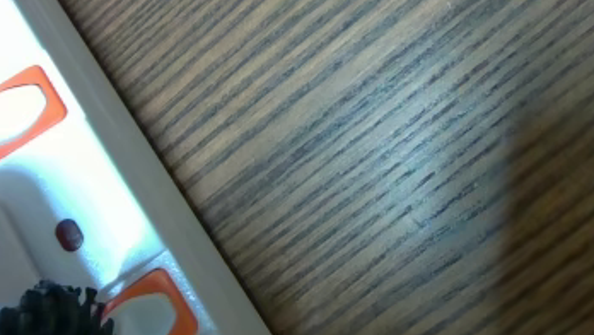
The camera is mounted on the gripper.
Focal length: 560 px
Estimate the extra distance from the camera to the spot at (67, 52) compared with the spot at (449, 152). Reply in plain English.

Relative to the camera, the spot at (67, 52) is deeper than the spot at (449, 152) by 2.2 centimeters.

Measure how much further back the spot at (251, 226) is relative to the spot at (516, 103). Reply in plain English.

Relative to the camera, the spot at (251, 226) is deeper than the spot at (516, 103) by 2.2 centimeters.

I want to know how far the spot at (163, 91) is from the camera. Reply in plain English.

The photo places the spot at (163, 91) at a depth of 14.3 centimeters.

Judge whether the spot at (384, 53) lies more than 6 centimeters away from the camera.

Yes.

